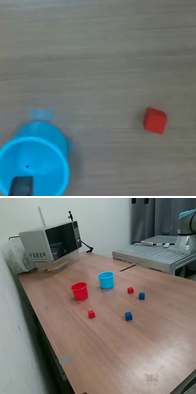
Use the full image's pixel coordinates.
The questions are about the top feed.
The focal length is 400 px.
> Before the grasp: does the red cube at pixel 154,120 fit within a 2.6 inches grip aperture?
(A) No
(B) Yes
B
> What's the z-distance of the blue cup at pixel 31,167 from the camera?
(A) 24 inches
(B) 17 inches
A
